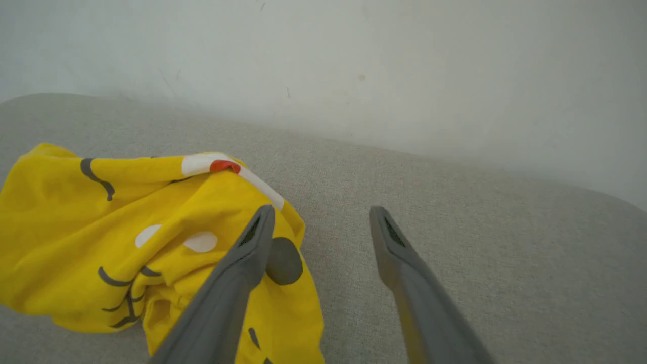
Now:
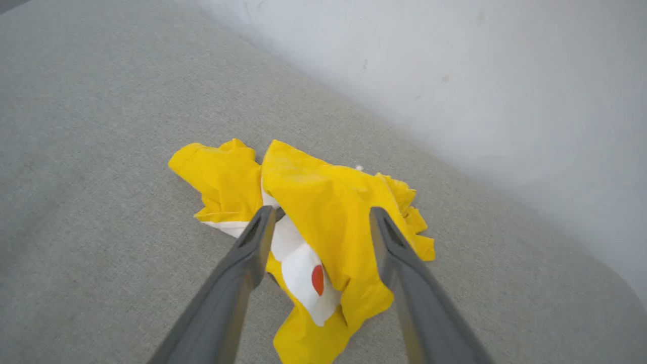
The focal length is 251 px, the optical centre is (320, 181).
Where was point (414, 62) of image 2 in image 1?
[328, 73]
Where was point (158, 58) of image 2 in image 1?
[76, 140]
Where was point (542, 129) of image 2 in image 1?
[464, 87]
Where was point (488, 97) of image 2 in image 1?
[405, 77]
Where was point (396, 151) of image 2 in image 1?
[340, 151]
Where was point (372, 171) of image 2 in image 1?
[319, 175]
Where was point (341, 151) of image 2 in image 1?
[283, 166]
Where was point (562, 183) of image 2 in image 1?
[509, 130]
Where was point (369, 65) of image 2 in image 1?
[292, 92]
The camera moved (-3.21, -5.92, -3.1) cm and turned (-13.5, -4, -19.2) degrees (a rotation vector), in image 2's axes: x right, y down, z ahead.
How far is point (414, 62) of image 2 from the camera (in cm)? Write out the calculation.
Same point in image 1: (328, 73)
Lens distortion: small
With the camera's turn undone = (328, 73) rotated by (13.5, 4, 19.2) degrees = (399, 7)
Parallax in y = 7 − 62 = -55 px
Pixels from centre = 7 − 181 = -174 px
Depth = (focal length × move down − pixels from centre × move ahead) / parallax = (251 × (-5.92) − (-174) × (-3.1)) / (-55) = (-1485.92 − 539.4) / (-55) = -2025.32 / (-55) = 36.8 cm
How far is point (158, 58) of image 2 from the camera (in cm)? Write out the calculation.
Same point in image 1: (76, 140)
Lens distortion: too large to triangulate
Depth by eye ≈ 34.3 cm
